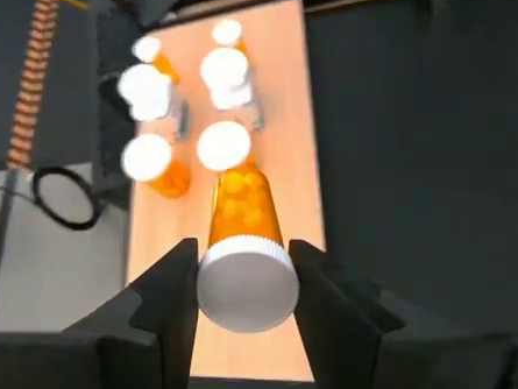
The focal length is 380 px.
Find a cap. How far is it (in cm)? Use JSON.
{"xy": [147, 151], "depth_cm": 34.3}
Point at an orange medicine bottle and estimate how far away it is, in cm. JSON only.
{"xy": [248, 281], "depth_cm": 9.0}
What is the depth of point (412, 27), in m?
0.419
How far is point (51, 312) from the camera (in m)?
1.440
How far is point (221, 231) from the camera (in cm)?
10.5
